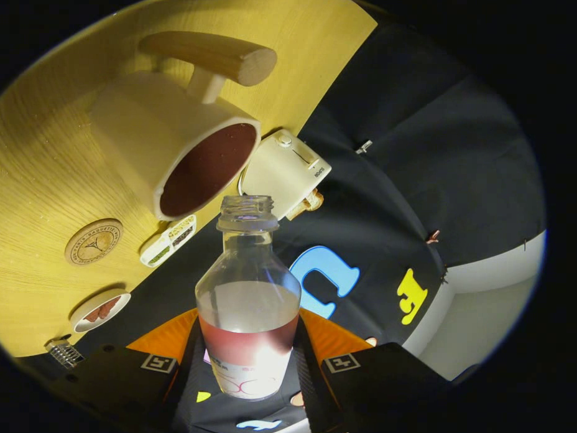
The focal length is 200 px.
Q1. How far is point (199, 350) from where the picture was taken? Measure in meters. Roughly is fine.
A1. Approximately 0.08 m.

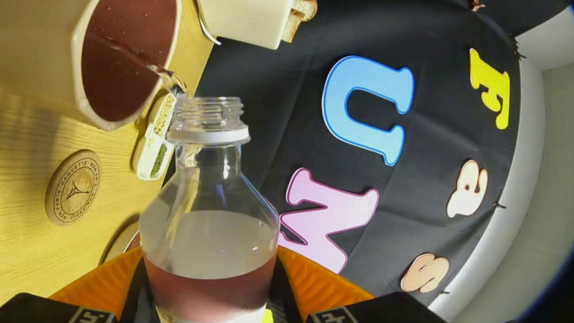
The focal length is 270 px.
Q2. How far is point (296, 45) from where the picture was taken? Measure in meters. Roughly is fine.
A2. Approximately 0.67 m.

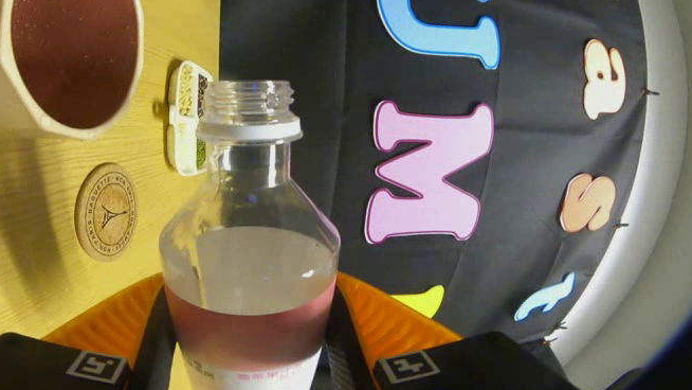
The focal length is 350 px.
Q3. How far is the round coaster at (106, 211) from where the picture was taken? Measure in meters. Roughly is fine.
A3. Approximately 0.21 m.

